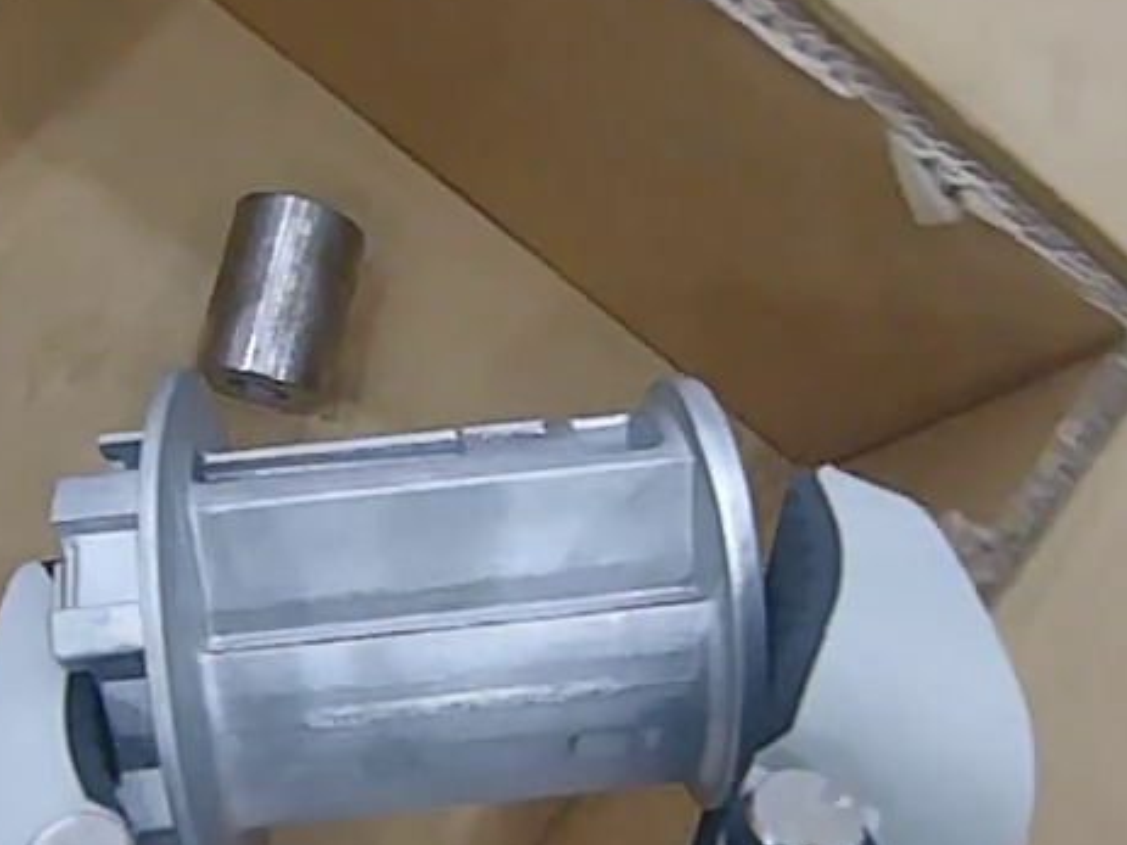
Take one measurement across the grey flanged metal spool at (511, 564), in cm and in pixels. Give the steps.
Physical size ≈ 6.1 cm
Endpoints: (92, 681), (751, 498)
Apparent size = √((751 - 92)² + (681 - 498)²) = 684 px
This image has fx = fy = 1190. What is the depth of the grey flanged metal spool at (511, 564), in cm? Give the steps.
Distance = focal length · physical size / apparent size = 1190 · 6.1 / 684 = 10.6 cm
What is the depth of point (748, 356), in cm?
32.6
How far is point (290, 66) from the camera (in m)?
0.359
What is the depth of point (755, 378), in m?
0.335
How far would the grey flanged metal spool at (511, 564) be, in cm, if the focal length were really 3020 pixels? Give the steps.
Distance = focal length · physical size / apparent size = 3020 · 6.1 / 684 = 26.9 cm
